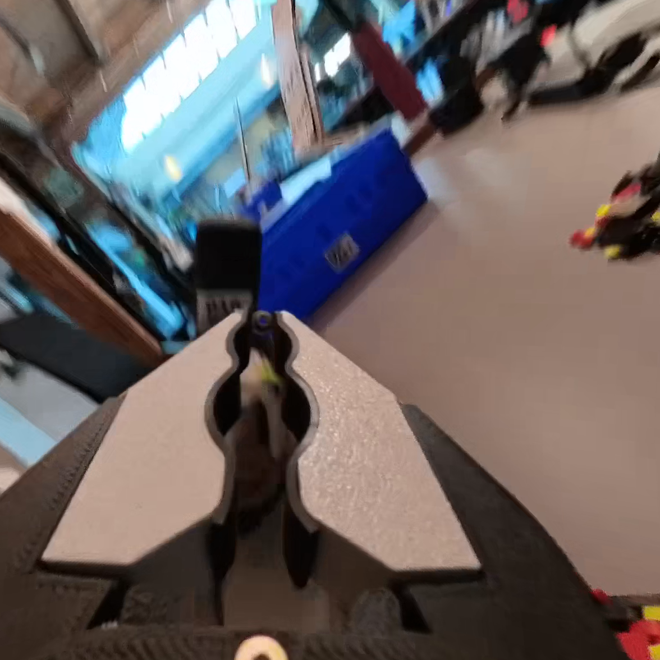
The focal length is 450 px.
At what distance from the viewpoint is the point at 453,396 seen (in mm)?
270

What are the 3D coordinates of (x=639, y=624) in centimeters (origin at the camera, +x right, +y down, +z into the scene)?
(7.4, 7.4, 12.0)

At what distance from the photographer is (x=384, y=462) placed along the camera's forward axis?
81mm

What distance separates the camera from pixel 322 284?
56.9 centimetres

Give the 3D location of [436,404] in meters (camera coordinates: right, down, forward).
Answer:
(0.058, 0.046, 0.275)

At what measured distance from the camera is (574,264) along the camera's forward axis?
0.966ft

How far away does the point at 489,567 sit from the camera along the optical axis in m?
0.07

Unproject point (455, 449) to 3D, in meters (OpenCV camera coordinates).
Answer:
(0.022, 0.023, 0.087)

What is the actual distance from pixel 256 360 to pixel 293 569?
4.32 inches

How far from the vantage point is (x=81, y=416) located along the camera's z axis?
4365 millimetres

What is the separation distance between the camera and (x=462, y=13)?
240.3 centimetres

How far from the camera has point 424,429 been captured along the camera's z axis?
9.1 centimetres

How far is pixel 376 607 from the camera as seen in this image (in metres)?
0.06
